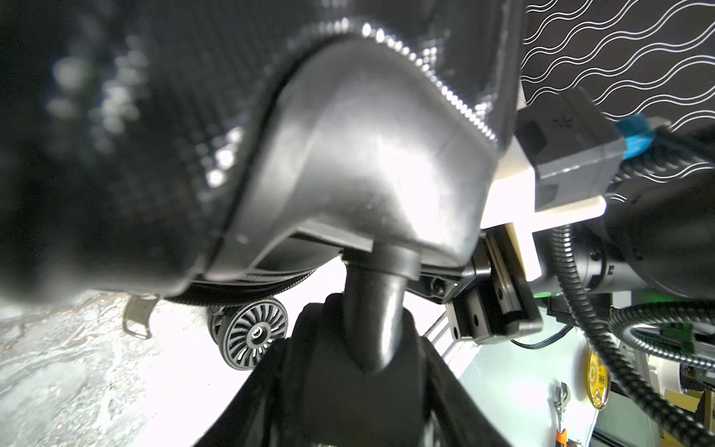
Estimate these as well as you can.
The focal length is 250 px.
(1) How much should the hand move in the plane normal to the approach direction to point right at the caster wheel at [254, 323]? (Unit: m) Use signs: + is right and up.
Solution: [-0.086, -0.086]
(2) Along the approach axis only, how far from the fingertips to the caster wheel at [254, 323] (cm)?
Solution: 9.1
